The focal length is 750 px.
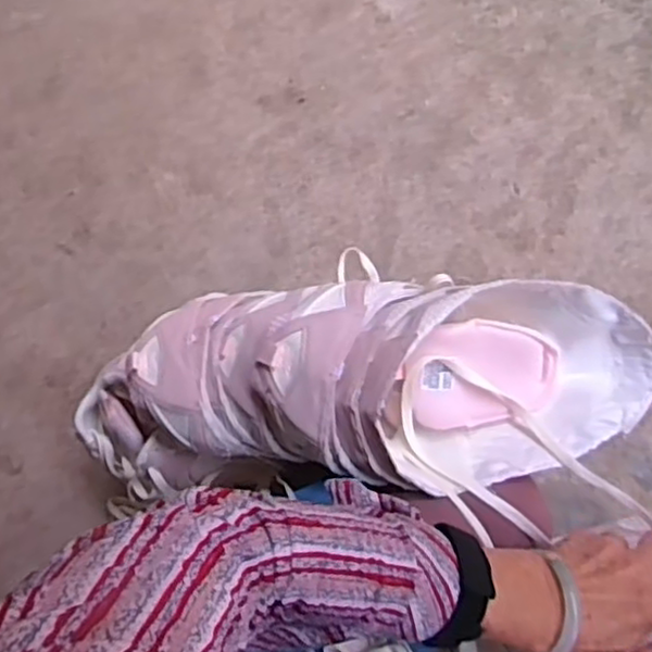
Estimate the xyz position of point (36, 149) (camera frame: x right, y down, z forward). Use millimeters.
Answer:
(-393, -240, 1020)

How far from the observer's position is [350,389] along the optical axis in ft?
1.71

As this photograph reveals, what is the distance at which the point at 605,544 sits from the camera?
471mm

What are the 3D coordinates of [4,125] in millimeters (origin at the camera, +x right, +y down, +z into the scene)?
(-440, -275, 1031)

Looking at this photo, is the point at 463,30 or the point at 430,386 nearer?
the point at 430,386

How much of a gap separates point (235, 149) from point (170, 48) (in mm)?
186

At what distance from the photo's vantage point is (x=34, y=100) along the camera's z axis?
1.04 m

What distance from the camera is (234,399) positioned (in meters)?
0.60

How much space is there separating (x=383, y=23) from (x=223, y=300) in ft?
2.00

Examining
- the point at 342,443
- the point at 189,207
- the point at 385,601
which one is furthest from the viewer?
the point at 189,207

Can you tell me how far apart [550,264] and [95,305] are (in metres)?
0.59

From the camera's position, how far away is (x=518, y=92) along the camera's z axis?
105.8 centimetres

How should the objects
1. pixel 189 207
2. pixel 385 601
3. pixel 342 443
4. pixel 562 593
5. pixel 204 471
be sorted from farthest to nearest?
pixel 189 207
pixel 204 471
pixel 342 443
pixel 562 593
pixel 385 601

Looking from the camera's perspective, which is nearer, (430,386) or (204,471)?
(430,386)

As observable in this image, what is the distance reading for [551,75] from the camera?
1.07 m

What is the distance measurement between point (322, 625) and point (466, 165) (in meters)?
0.77

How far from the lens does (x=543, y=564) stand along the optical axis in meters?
0.45

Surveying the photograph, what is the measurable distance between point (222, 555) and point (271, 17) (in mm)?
943

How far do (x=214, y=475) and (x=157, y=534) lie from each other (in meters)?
0.45

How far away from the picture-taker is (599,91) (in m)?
1.07

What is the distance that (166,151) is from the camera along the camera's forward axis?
1021mm

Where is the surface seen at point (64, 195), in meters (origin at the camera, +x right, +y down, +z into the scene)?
(-0.349, -0.175, 1.002)

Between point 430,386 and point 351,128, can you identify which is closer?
point 430,386
